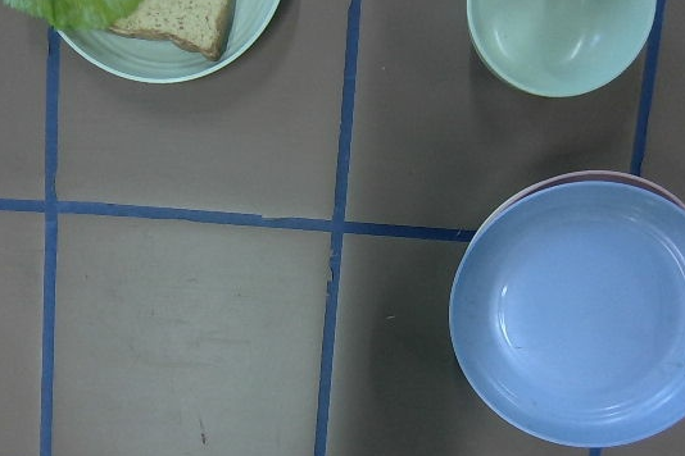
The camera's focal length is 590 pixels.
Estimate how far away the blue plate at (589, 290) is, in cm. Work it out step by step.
Physical size ≈ 21.2 cm
Edges: (591, 182), (591, 446)
Apparent size = 446 - 182 = 264 px
Depth = focal length × physical size / apparent size = 590 × 21.2 / 264 = 47.4 cm
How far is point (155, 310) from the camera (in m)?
0.507
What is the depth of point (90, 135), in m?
0.490
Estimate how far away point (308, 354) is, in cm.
51.1
